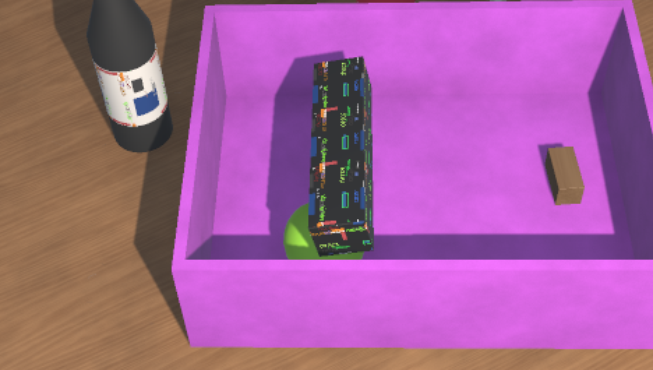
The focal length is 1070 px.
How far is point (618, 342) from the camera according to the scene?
90.1 cm

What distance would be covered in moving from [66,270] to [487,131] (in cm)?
42.6

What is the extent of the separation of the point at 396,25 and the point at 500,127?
148 millimetres

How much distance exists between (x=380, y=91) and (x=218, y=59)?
17.1cm

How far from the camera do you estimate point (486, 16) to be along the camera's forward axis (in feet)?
3.290

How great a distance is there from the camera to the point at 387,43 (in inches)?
40.69

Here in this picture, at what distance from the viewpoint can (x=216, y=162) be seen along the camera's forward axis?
40.14 inches

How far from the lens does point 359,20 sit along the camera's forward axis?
1.009 metres

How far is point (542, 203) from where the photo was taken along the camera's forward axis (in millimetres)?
1001

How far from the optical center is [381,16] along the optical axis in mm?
1004

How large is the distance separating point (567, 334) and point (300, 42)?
1.223ft

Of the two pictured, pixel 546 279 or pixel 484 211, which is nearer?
pixel 546 279

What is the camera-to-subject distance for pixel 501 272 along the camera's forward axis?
820 millimetres

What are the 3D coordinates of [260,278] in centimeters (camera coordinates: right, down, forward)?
(-5.2, 7.3, 83.3)

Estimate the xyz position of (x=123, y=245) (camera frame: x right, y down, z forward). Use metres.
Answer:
(-0.189, 0.056, 0.988)
